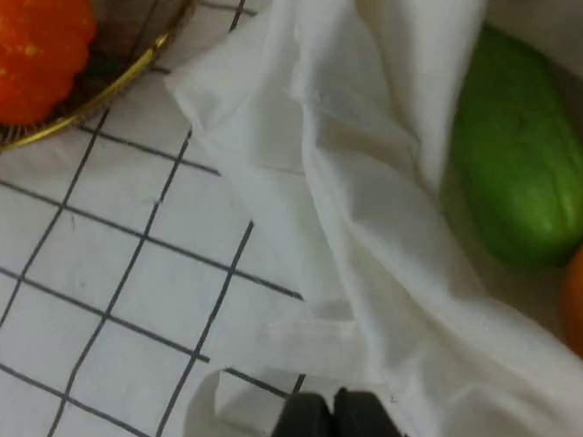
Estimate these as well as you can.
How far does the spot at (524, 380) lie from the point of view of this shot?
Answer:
approx. 222 millimeters
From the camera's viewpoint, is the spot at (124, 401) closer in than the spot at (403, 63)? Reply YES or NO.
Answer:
NO
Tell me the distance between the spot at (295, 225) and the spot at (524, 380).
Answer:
approx. 102 millimeters
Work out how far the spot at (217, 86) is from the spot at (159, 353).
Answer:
approx. 111 millimeters
